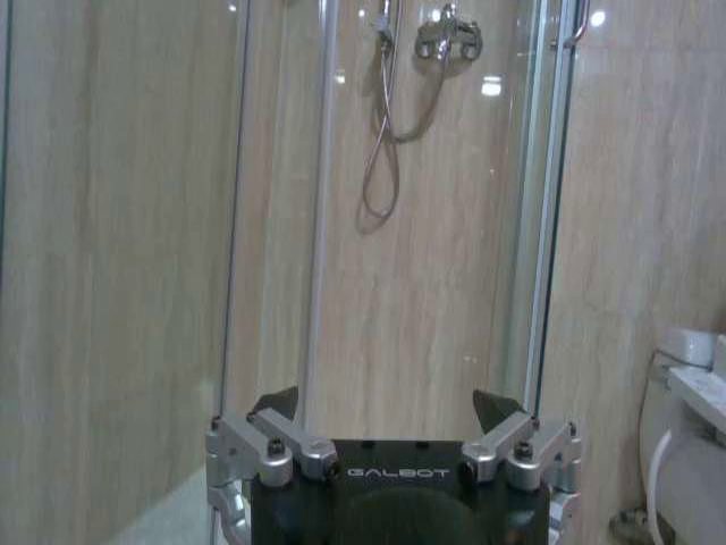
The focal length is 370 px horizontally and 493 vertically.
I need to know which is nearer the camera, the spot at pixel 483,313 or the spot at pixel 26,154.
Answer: the spot at pixel 26,154
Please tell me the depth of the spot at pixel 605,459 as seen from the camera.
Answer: 42.9 in
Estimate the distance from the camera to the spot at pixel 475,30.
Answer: 45.0 in
